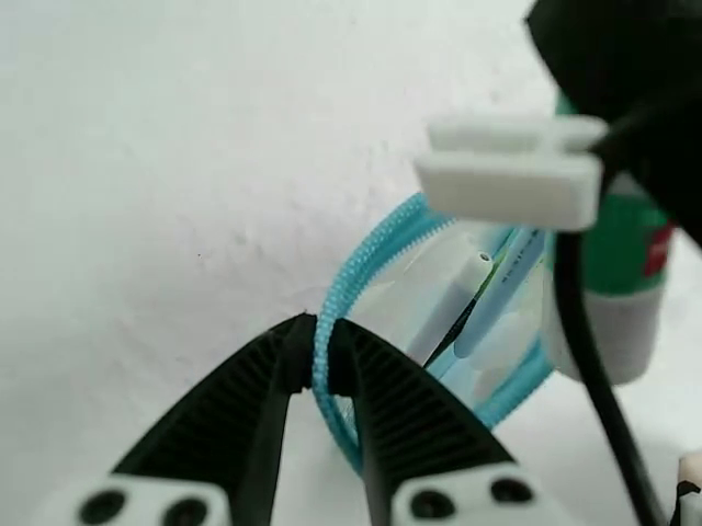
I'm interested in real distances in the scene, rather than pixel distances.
I want to know how far the point at 8,53 is from the point at 399,283. 13.0 inches.
How far from the camera would you say the point at 15,226 is? 13.3 inches.
distance camera the point at 8,53 14.2 inches.
Depth estimate for the point at 274,285, please. 12.5 inches.
